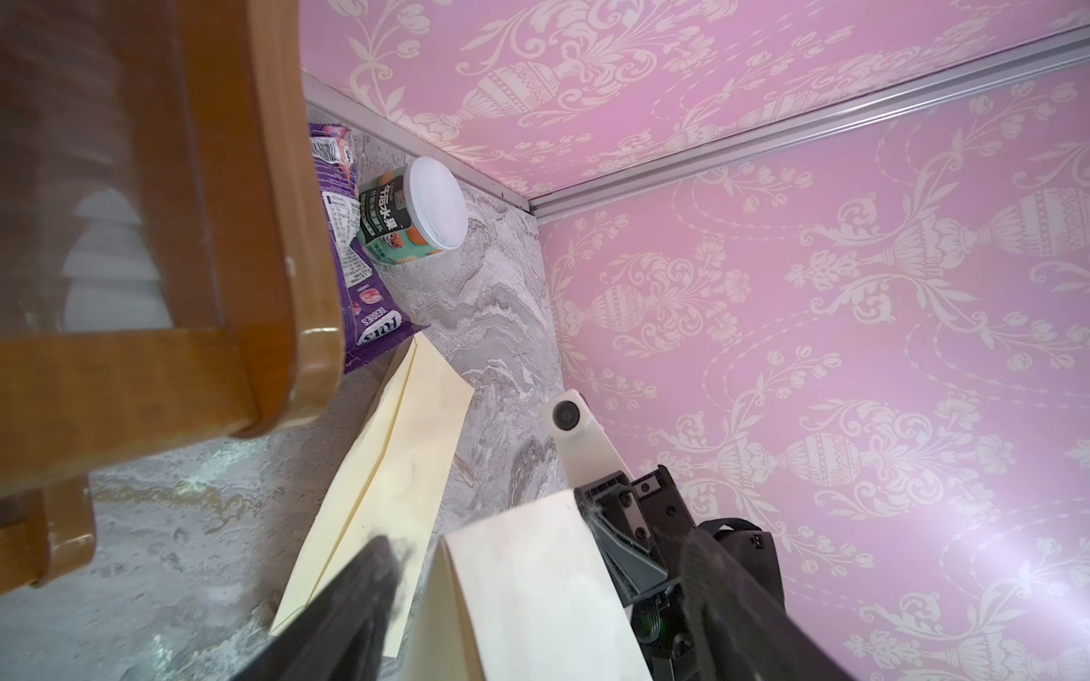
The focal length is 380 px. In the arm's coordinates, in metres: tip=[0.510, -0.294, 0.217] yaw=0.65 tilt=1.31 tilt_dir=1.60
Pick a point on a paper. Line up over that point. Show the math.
Paper: pixel (395, 466)
Where the gripper would land: (133, 538)
Offset right in the image ≈ 0.147 m
Offset up in the image ≈ 0.044 m
Image right, in the arm's axes = (cos(yaw), sin(yaw)) = (cos(0.65), sin(0.65)) = (0.796, 0.605)
Image up, in the arm's axes = (-sin(yaw), cos(yaw)) = (-0.605, 0.796)
Move = offset right * image right + offset up * image up = 0.147 * (0.796, 0.605) + 0.044 * (-0.605, 0.796) = (0.090, 0.124) m
Goal = tip + move = (0.510, -0.294) + (0.090, 0.124) = (0.600, -0.170) m
Distance to move = sqrt(0.090^2 + 0.124^2) = 0.153 m
Lined up already (within 0.02 m)? 0.153 >= 0.02, so no
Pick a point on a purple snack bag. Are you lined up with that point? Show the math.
Purple snack bag: pixel (380, 324)
Where the gripper would land: (133, 538)
Offset right in the image ≈ 0.078 m
Offset up in the image ≈ 0.126 m
Image right, in the arm's axes = (cos(yaw), sin(yaw)) = (cos(0.65), sin(0.65)) = (0.796, 0.605)
Image up, in the arm's axes = (-sin(yaw), cos(yaw)) = (-0.605, 0.796)
Move = offset right * image right + offset up * image up = 0.078 * (0.796, 0.605) + 0.126 * (-0.605, 0.796) = (-0.014, 0.147) m
Goal = tip + move = (0.510, -0.294) + (-0.014, 0.147) = (0.496, -0.147) m
Distance to move = sqrt((-0.014)^2 + 0.147^2) = 0.148 m
Lined up (within 0.02 m)? 0.148 >= 0.02, so no
